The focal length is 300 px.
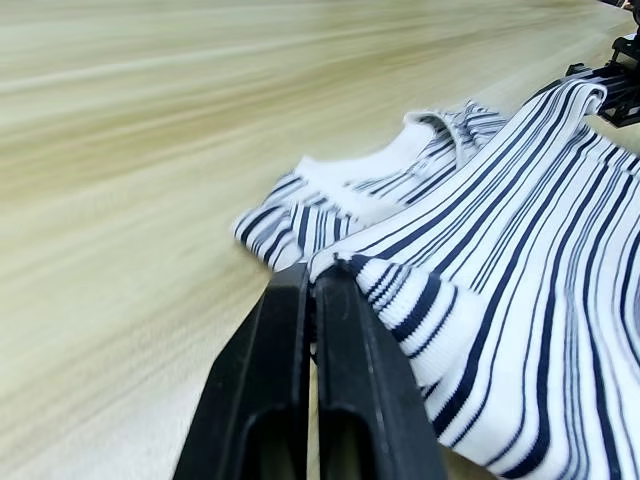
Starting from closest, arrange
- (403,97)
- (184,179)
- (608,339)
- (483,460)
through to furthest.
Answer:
(483,460)
(608,339)
(184,179)
(403,97)

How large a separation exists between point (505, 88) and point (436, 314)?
0.420m

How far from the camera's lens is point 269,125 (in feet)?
0.752

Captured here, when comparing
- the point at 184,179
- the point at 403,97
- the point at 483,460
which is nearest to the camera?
the point at 483,460

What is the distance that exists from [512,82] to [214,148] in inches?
15.95

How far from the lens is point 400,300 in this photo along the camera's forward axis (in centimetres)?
7.6

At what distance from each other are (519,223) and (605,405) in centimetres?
10.7

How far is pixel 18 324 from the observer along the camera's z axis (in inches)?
4.35

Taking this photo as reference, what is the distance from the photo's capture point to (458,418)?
0.291 ft

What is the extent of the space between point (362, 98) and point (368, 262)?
10.18 inches

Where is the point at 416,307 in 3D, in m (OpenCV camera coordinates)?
(0.025, 0.013, 0.078)

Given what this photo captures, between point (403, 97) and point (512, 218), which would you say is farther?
point (403, 97)

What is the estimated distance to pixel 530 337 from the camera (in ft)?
0.417

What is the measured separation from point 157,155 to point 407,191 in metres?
0.154

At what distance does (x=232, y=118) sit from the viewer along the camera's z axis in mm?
226

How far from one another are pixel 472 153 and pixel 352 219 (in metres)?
0.129

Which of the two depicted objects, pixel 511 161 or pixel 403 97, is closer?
pixel 511 161

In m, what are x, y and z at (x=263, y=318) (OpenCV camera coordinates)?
(-0.013, 0.014, 0.068)

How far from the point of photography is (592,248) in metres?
0.184

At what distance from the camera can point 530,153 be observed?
0.232m

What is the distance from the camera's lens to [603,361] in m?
0.123

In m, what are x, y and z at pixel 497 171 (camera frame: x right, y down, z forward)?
(0.122, -0.059, 0.210)

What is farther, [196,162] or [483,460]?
[196,162]
